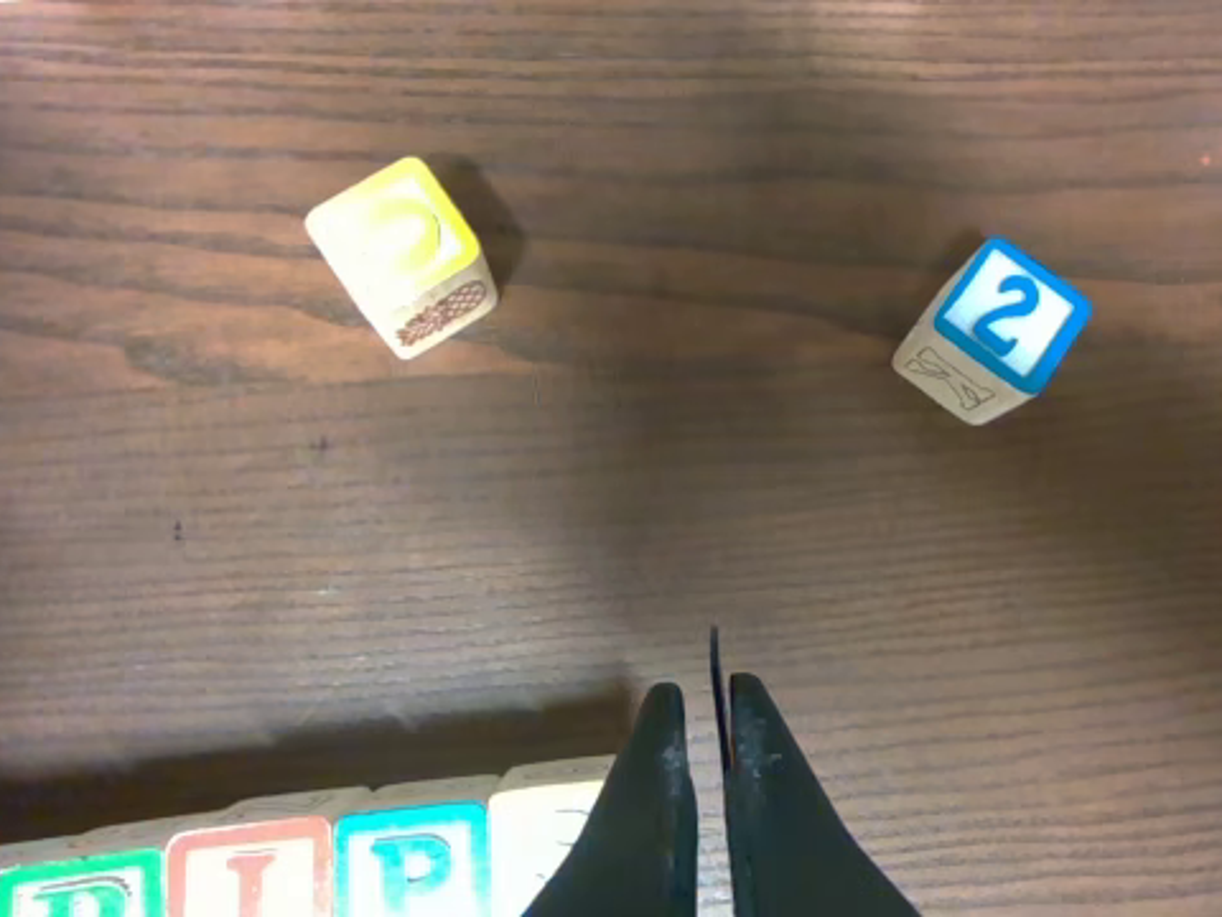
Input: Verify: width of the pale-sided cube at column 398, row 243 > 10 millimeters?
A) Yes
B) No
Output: A) Yes
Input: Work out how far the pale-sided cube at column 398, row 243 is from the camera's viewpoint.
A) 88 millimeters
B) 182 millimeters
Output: B) 182 millimeters
